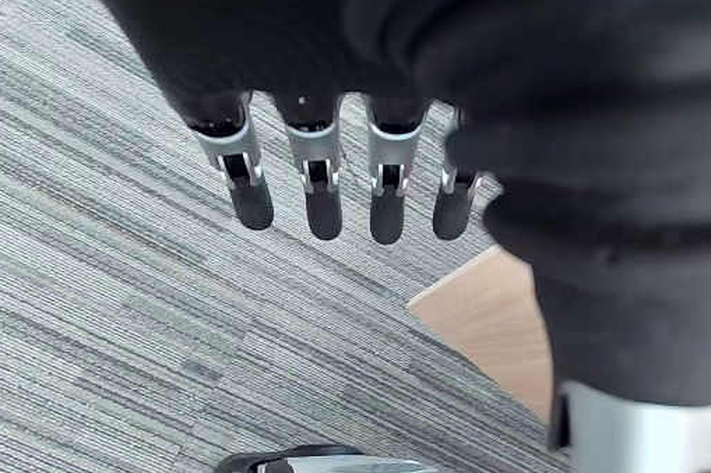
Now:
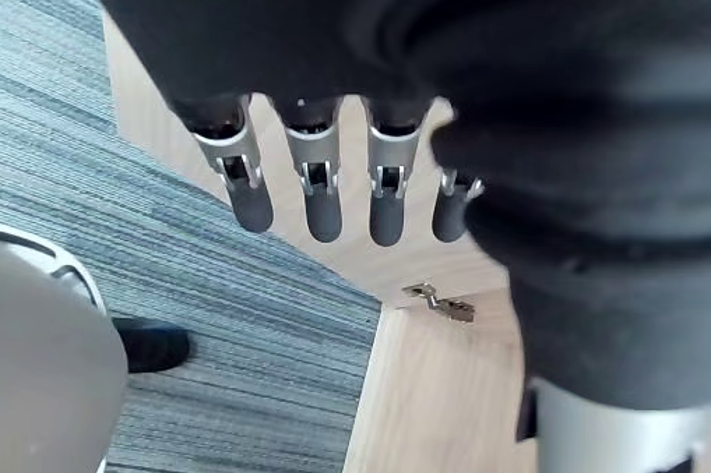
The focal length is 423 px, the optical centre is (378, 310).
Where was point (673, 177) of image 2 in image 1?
on the gripper
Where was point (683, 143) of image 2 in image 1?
on the gripper
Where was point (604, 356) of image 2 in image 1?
on the gripper
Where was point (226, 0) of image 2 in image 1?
on the gripper
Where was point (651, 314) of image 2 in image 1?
on the gripper
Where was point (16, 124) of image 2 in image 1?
[322, 288]
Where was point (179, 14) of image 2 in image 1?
on the gripper
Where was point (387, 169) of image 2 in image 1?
on the gripper
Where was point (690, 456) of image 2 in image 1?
on the gripper
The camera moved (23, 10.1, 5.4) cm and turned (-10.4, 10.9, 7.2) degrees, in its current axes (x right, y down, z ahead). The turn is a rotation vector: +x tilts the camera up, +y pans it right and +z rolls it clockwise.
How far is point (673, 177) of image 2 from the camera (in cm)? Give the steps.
Match in image 1: it moves with the camera, so can't triangulate
Depth by eye ~ 4.0 cm
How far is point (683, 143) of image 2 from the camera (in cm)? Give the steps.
Match in image 1: it moves with the camera, so can't triangulate
Depth by eye ~ 3.8 cm
